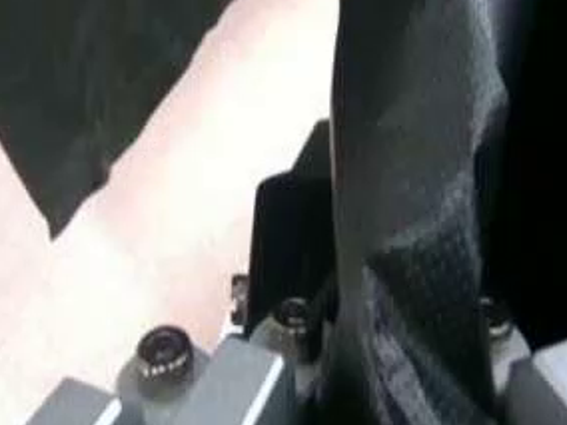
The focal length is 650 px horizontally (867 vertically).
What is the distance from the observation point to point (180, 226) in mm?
358

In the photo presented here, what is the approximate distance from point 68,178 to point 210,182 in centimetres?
13.8

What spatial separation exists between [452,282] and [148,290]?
29.6cm

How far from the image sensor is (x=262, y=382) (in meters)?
0.083

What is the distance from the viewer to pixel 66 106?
0.217 meters

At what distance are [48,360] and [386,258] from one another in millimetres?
301

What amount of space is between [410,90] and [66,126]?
15.7 cm

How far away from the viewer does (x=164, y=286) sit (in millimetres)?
370

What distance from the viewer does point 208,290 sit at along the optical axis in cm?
39.2

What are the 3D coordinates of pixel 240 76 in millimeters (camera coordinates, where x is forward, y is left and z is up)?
(338, 22, 54)

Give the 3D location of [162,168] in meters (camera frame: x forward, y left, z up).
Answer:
(0.335, 0.062, 0.017)

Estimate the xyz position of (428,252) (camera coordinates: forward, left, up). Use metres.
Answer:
(0.086, -0.019, -0.004)

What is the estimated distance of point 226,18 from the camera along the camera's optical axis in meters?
0.318

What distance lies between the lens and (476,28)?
9.2 centimetres

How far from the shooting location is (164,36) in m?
0.251

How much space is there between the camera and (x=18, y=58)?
0.199m
